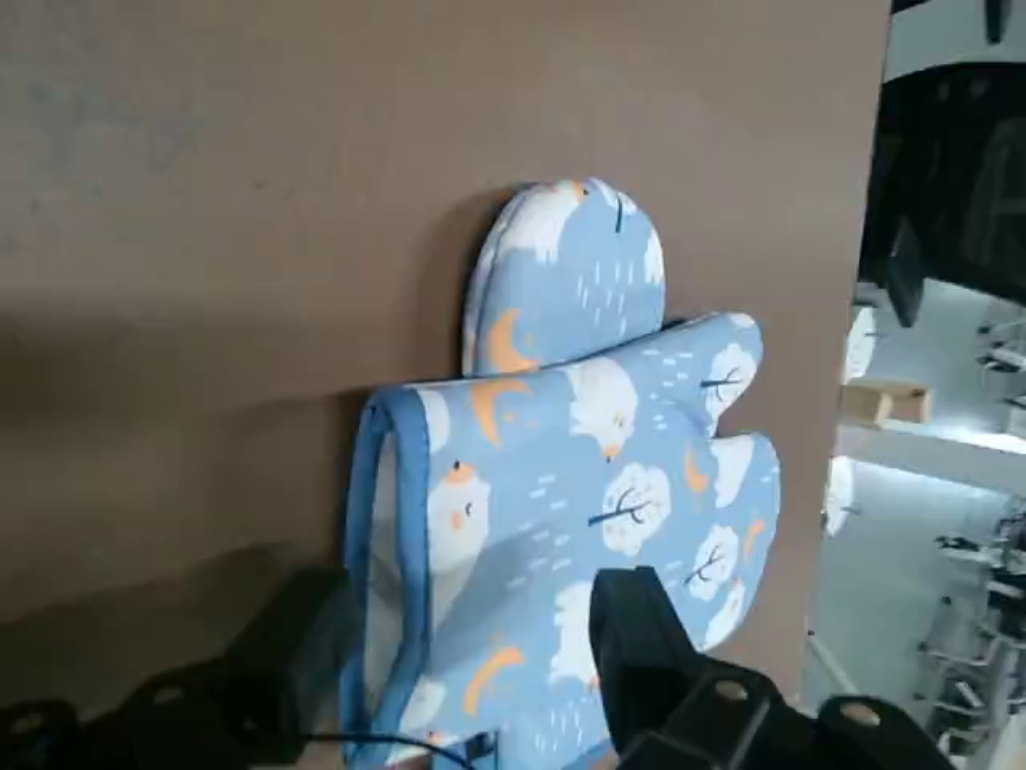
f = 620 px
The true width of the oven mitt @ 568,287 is 0.06 metres.
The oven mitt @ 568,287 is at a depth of 0.23 metres.
